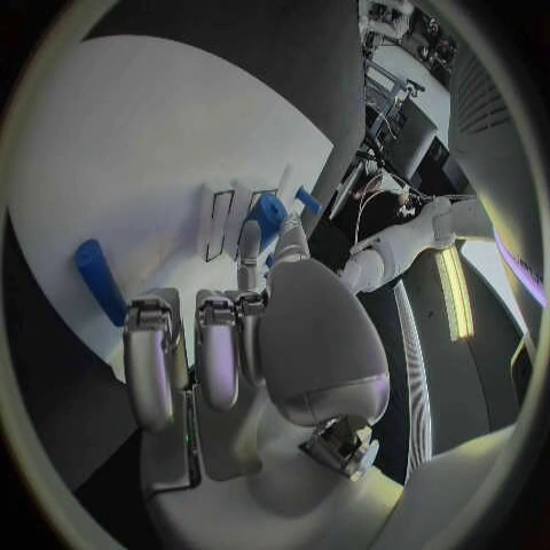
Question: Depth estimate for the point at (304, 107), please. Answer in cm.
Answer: The point at (304, 107) sits about 12.4 centimetres away.

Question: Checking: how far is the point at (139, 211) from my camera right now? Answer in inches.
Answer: The camera is 2.6 inches from the point at (139, 211).

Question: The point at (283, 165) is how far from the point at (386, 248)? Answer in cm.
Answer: Roughly 31.1 centimetres in a straight line.

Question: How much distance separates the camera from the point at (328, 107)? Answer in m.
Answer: About 0.156 metres from the camera.

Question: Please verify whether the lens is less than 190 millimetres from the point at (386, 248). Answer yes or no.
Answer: No.

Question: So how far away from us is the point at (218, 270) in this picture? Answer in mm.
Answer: The depth is 180 millimetres.

